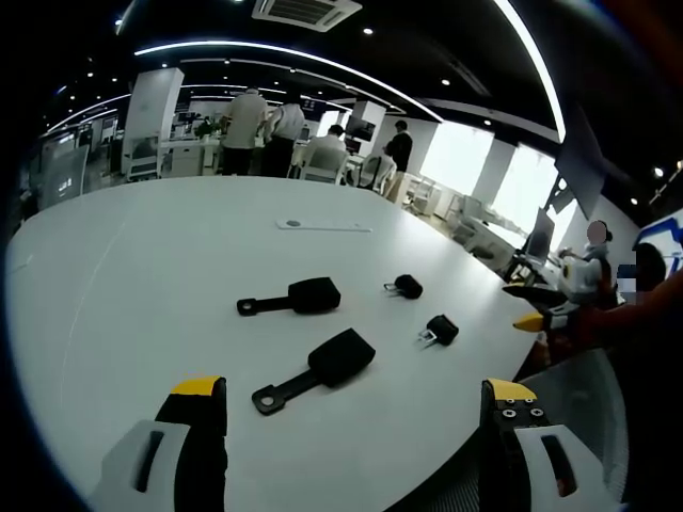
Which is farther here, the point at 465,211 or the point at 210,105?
the point at 210,105

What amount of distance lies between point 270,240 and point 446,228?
398.2 cm

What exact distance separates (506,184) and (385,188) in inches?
98.13

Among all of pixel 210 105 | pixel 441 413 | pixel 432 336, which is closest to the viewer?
pixel 441 413

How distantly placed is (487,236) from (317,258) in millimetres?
2143

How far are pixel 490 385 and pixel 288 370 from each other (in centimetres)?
22.3

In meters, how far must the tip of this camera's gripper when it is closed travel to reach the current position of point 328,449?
0.140

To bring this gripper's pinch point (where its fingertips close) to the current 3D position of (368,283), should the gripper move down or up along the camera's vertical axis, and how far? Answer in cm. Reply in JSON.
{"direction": "up", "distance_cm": 3.6}

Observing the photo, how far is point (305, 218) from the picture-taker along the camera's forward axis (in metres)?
0.643

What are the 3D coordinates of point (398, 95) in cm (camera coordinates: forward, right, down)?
(405.9, 109.6, -417.1)

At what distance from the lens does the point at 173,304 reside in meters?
0.256

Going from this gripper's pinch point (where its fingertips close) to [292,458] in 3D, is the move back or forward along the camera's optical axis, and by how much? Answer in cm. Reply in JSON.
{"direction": "forward", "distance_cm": 4.4}

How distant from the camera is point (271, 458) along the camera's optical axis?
0.152 metres

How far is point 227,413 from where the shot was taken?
175 mm

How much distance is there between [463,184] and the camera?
4.134 meters

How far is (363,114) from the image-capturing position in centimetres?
467.5

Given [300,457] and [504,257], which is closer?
[300,457]

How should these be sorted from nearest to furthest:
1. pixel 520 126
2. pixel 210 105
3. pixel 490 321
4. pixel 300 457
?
pixel 300 457 → pixel 490 321 → pixel 520 126 → pixel 210 105

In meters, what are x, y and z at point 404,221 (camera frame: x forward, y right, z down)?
(0.919, 0.223, -0.213)

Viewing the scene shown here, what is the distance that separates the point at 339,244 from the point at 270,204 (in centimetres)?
29.9

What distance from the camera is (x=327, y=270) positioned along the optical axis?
0.448 m

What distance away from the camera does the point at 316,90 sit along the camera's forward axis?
464.8 cm

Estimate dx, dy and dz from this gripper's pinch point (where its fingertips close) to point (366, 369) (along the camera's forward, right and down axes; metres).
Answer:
(0.165, 0.016, 0.071)

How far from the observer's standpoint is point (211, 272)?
1.115 feet

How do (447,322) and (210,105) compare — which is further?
(210,105)

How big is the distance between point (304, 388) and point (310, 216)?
541 mm

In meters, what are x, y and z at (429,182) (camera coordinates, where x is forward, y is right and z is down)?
(4.460, 1.688, -1.942)
